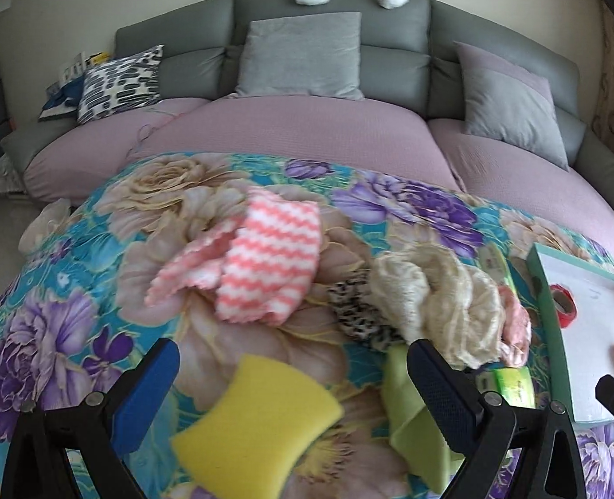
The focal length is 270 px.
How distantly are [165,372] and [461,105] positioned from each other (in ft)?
3.38

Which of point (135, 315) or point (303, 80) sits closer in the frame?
point (135, 315)

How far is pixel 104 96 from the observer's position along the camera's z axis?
2.422 ft

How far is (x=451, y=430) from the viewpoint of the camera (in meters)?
0.06

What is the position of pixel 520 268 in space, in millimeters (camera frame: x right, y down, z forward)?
(271, 19, 266)

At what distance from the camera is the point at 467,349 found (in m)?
0.15

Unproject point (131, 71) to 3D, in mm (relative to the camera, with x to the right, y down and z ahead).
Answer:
(-709, -760, 778)

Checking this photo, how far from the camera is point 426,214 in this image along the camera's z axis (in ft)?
1.06

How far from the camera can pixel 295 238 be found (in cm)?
24.7

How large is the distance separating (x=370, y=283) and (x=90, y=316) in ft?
0.86

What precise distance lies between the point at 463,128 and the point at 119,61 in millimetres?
1371

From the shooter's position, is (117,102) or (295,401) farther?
(117,102)

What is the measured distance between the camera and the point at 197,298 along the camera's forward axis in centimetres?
23.2

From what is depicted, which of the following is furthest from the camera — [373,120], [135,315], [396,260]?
[373,120]

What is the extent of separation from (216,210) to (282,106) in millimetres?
451

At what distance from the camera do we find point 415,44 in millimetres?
736

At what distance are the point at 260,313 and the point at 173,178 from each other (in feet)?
0.94

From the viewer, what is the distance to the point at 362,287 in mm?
199

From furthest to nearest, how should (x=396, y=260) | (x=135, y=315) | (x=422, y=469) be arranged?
1. (x=135, y=315)
2. (x=396, y=260)
3. (x=422, y=469)

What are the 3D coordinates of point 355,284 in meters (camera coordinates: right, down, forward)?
(0.038, 0.027, 0.209)

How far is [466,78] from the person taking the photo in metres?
0.63

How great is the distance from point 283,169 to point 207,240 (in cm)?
20.8

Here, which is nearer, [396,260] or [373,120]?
[396,260]
